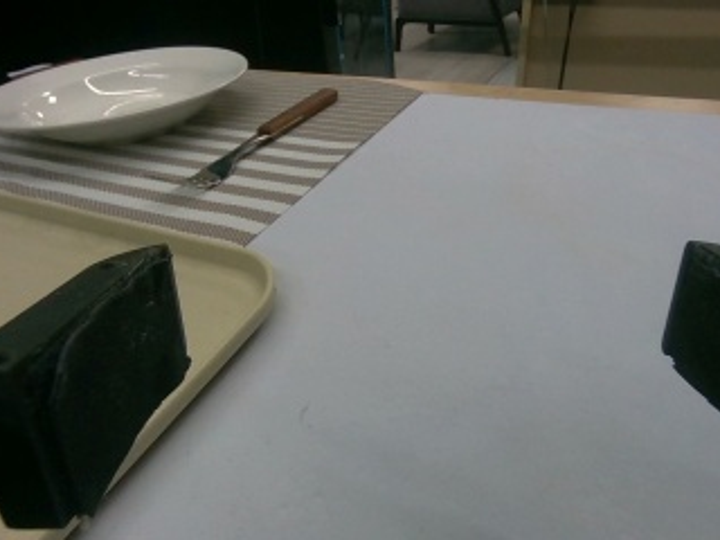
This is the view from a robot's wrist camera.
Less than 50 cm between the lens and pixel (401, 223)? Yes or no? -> Yes
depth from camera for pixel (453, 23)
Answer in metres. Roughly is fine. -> 3.00
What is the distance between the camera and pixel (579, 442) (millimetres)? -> 149
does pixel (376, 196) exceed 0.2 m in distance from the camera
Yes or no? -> Yes
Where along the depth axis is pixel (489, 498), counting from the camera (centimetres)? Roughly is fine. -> 14
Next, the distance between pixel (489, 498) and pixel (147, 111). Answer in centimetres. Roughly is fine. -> 34
